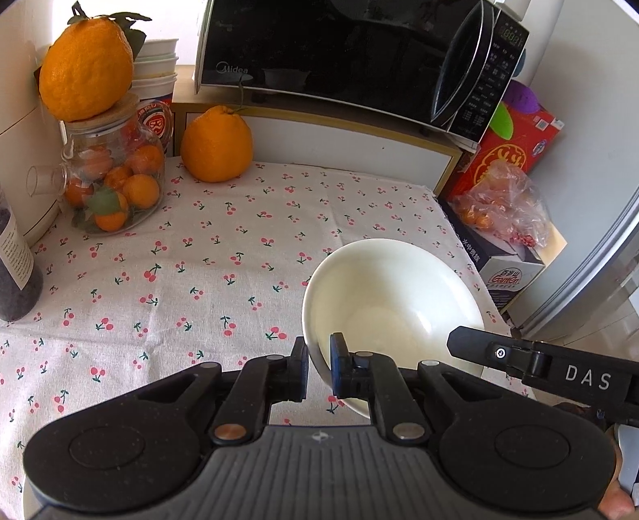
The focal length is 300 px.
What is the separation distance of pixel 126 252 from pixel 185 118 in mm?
233

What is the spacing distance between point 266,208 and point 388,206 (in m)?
0.188

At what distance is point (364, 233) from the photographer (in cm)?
37.6

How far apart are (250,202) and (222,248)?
0.087 meters

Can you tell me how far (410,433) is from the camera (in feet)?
0.185

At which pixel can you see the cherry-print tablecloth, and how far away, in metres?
(200,256), 0.284 metres

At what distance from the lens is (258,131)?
1.379 feet

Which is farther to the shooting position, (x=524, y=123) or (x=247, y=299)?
(x=524, y=123)

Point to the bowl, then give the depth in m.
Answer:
(393, 305), 0.199 m

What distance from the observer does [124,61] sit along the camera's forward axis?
17.6 centimetres

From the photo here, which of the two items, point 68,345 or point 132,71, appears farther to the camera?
point 132,71

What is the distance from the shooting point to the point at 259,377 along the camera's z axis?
85 millimetres

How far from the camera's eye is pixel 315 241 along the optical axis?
1.134 ft

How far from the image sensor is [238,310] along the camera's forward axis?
255 mm

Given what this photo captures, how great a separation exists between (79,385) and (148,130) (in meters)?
0.261

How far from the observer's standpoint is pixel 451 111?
0.393 metres

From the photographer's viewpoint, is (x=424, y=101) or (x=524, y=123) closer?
(x=424, y=101)

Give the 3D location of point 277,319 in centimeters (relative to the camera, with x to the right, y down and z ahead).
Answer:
(-3.7, 5.2, 26.1)

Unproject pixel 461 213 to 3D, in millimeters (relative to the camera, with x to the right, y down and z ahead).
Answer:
(336, -112, 656)
